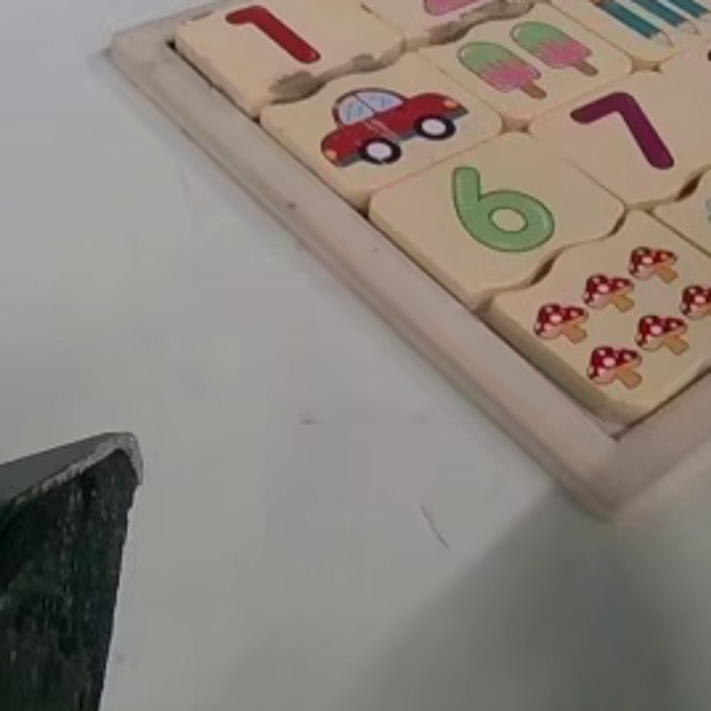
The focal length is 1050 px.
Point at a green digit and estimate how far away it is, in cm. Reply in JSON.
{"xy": [478, 210], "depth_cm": 16.8}
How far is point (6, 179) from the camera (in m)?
0.165
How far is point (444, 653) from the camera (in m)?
0.121
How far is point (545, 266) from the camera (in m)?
0.163
